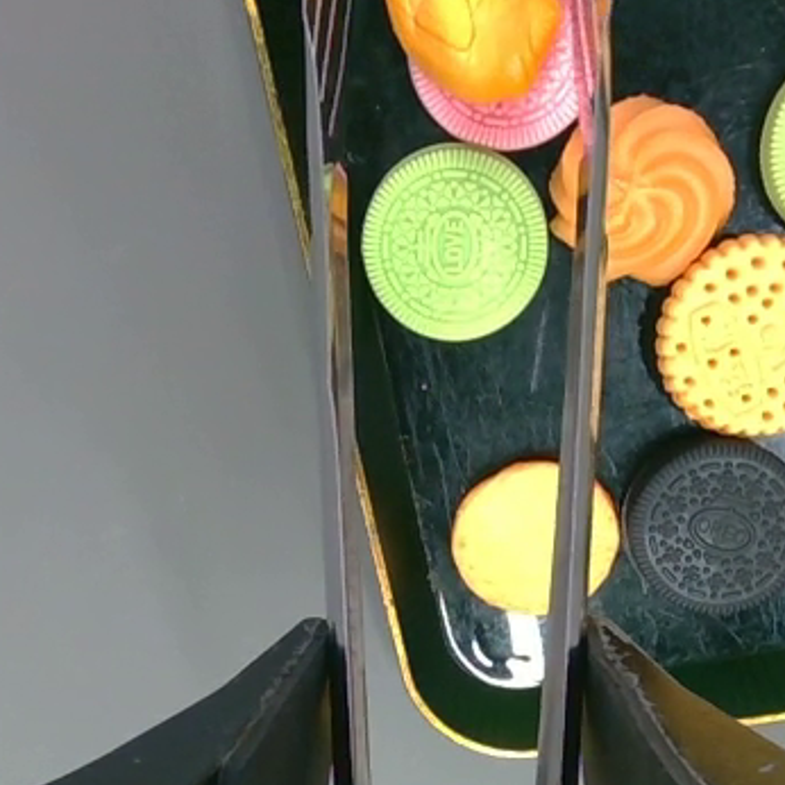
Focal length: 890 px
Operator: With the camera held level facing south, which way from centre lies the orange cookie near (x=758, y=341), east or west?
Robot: west
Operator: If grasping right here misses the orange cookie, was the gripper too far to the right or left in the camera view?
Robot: left
